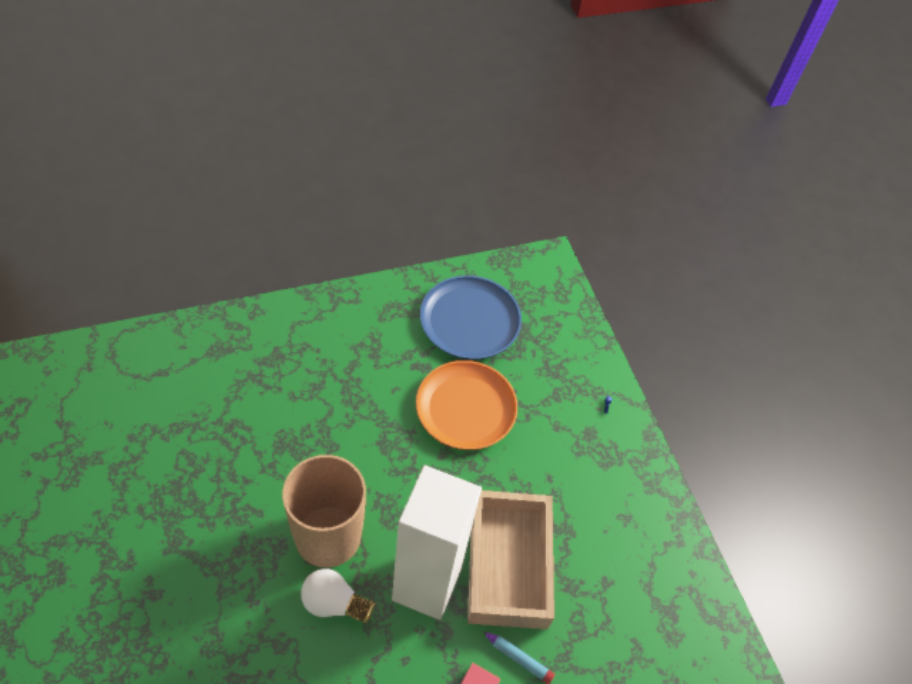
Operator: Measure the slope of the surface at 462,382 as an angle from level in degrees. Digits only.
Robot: 2
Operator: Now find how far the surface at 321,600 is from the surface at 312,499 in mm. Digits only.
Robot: 127
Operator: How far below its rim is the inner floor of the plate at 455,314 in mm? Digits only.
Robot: 10
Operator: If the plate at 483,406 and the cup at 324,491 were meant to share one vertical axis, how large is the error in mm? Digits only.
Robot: 245
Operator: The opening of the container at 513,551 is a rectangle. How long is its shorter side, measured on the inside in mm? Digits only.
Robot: 76
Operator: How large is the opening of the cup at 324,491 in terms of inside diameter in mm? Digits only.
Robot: 83
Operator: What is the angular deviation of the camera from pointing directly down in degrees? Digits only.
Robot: 35
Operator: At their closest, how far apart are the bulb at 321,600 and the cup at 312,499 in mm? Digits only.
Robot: 11
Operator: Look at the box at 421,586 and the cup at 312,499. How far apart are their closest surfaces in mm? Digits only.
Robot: 56
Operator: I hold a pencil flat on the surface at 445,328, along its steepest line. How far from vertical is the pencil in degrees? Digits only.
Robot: 90
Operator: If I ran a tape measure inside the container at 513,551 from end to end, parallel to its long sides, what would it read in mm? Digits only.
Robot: 130
